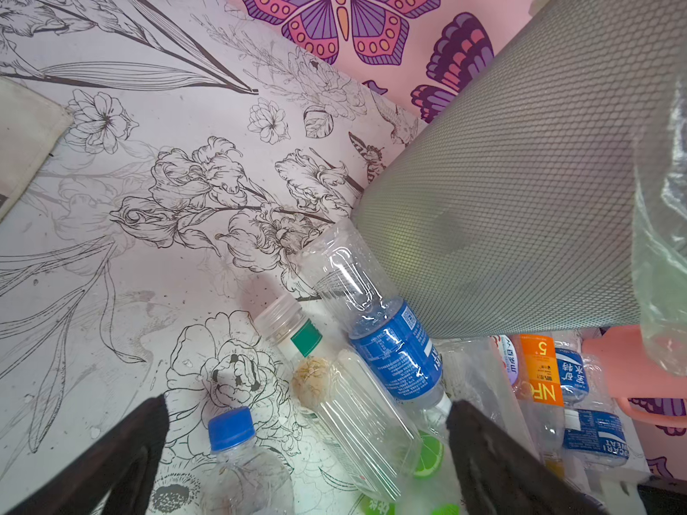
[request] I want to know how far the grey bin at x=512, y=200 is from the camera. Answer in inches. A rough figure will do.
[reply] Around 8in.
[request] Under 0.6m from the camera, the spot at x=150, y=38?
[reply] yes
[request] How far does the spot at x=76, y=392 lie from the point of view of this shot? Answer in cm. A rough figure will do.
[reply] 17cm from the camera.
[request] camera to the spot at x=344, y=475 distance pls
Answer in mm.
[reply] About 260mm from the camera.
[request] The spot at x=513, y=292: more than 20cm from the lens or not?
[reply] yes
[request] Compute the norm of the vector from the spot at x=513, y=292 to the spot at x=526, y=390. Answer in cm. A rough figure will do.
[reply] approx 21cm
